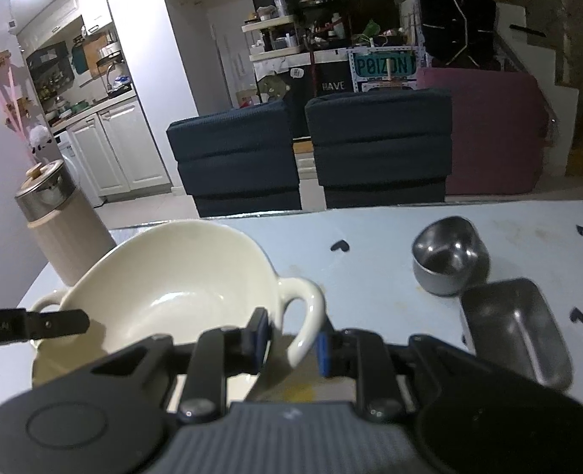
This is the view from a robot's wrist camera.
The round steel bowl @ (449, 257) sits 38 centimeters from the camera.
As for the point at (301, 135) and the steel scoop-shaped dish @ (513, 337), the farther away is the point at (301, 135).
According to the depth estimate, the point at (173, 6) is 156 centimeters from the camera.
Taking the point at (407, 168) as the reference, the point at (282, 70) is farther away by 100 centimeters.
